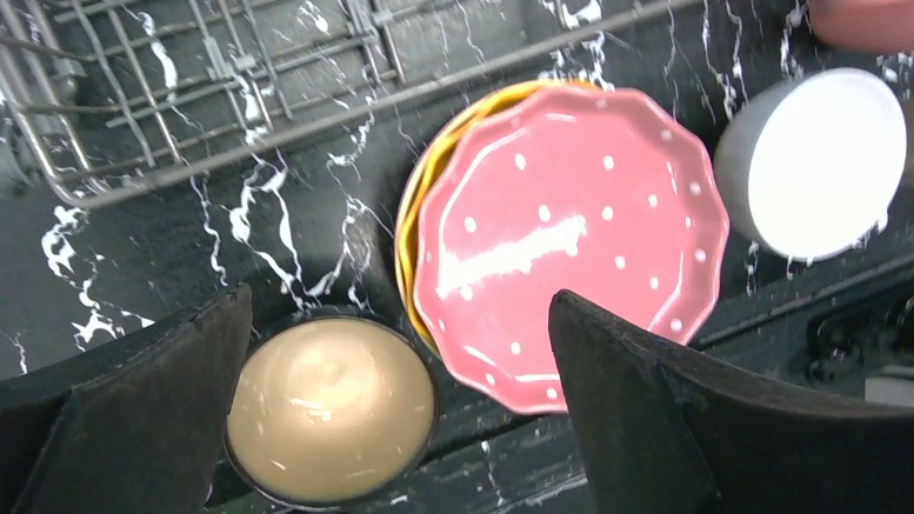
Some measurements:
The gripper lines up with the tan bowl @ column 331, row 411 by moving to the left.
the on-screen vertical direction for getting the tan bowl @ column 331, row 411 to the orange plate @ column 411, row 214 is up
